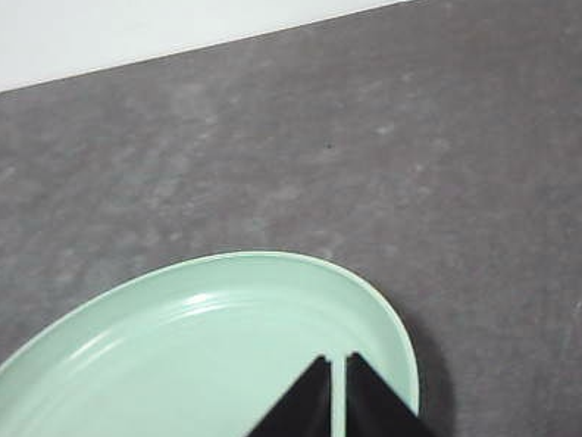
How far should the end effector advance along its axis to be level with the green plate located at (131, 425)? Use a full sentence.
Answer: Only counting the approach direction, the green plate located at (131, 425) is forward of the fingertip plane by 5.1in.
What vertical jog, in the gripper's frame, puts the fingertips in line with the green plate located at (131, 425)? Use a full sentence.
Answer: The TCP, moving up or down in gripper coordinates to center on the green plate located at (131, 425), needs to go 4.5in down.
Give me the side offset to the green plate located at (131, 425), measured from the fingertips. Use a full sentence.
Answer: The left/right displacement of the green plate located at (131, 425) relative to the tool tip is 3.5in to the left.
